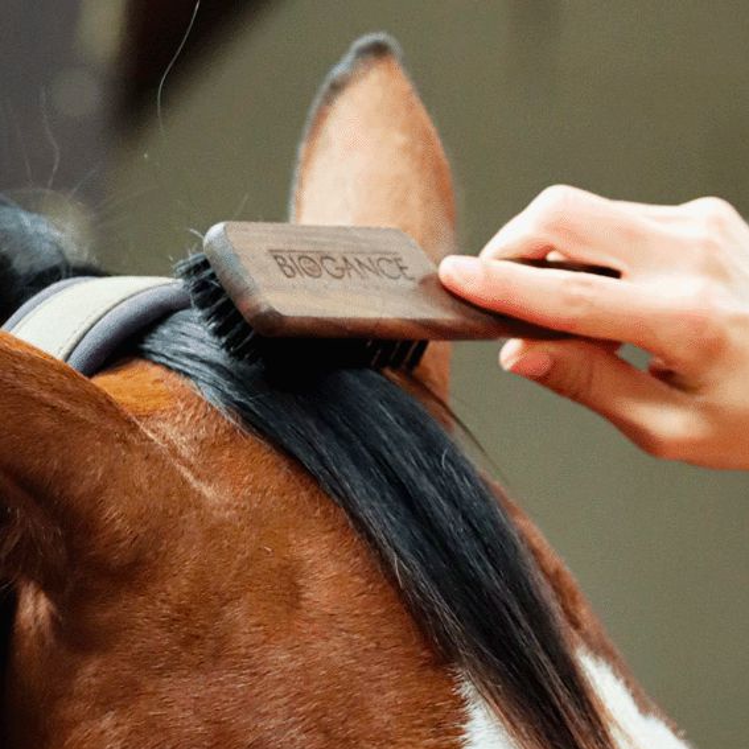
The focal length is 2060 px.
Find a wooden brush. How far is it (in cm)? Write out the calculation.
Location: (336, 293)
Edges: (177, 274), (617, 274)
Apparent size = 617 - 177 = 440 px
Physical size ≈ 16.5 cm
Distance = focal length × physical size / apparent size = 2060 × 16.5 / 440 = 77.2 cm
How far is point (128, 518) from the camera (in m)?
0.723
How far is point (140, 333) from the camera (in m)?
0.821
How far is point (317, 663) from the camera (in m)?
0.727
